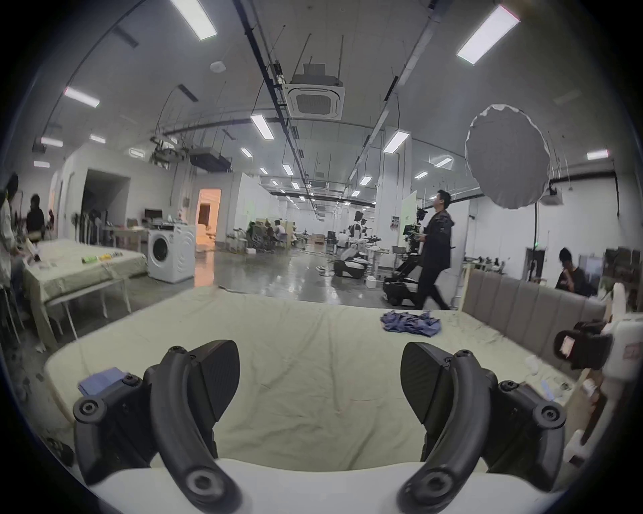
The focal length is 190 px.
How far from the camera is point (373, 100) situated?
13.987 ft

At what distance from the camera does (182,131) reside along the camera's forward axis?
3781 mm

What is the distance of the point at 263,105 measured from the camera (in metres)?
4.587

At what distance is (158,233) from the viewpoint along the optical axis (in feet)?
6.683

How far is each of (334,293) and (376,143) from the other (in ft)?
21.305

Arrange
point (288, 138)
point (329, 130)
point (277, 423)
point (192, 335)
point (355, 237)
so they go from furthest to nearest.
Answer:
point (329, 130) → point (288, 138) → point (355, 237) → point (192, 335) → point (277, 423)

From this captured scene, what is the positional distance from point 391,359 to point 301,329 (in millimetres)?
401

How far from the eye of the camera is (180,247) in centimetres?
223.9

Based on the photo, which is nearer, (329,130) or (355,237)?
(355,237)

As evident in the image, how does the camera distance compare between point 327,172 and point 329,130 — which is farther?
point 327,172

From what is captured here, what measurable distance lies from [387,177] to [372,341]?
6.589 metres

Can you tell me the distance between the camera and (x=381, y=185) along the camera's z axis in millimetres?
6161

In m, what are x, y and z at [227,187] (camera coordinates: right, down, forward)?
(-3.729, -2.822, 6.680)

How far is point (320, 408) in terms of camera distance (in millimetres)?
373

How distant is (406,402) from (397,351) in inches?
11.42

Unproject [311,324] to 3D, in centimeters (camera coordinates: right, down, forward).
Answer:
(-4.5, 31.6, 86.2)

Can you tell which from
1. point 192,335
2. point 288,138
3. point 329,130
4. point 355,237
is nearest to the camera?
point 192,335

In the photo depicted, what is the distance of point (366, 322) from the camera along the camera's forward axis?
957 mm

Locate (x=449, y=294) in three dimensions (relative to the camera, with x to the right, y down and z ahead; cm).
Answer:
(215.1, 61.9, 269.3)

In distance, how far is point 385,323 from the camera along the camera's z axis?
943 mm

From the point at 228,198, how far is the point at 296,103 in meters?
5.176

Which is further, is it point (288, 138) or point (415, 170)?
point (415, 170)

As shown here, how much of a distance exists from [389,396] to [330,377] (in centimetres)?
18.6
